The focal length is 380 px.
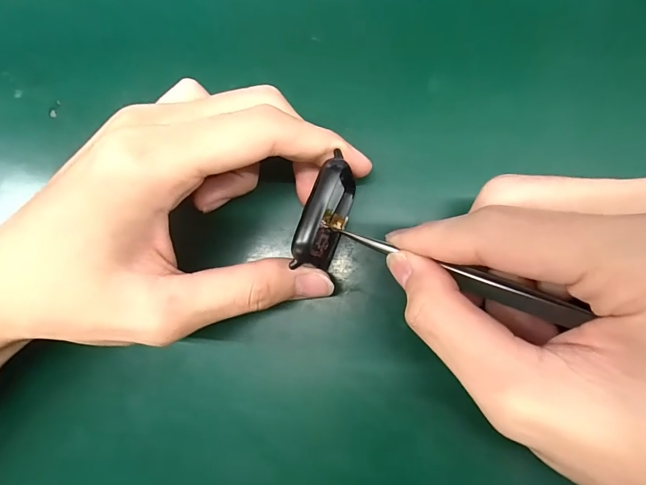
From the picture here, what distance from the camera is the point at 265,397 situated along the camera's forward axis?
0.177 meters

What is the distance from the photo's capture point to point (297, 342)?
17.7 cm

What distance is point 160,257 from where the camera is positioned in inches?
5.57

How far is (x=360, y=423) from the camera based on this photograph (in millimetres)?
171

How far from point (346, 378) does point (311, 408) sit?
0.021 metres

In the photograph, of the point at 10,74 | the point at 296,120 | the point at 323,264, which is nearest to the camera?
the point at 296,120

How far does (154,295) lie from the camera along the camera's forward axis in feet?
0.446

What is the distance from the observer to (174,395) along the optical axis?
179 mm

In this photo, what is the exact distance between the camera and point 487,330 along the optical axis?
0.118 meters

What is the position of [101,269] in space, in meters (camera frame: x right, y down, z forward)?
(-0.077, 0.009, 0.131)

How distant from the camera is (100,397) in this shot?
18.3 cm

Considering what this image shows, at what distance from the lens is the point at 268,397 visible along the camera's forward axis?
0.581ft

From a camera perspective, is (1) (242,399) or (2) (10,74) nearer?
(1) (242,399)

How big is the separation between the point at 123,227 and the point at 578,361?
0.143 metres

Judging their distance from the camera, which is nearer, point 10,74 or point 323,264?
point 323,264

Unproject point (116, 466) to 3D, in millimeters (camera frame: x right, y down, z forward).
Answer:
(-99, 108, 182)

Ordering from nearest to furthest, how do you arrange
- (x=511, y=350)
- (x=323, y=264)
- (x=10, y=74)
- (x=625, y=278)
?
(x=625, y=278) < (x=511, y=350) < (x=323, y=264) < (x=10, y=74)

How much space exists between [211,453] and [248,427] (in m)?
0.021

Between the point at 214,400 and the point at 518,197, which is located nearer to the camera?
the point at 518,197

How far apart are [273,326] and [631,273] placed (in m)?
0.134

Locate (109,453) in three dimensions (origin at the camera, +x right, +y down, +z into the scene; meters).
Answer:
(-0.103, 0.102, 0.182)

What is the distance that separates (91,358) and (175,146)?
0.122 metres

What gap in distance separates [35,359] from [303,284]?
13.9 cm
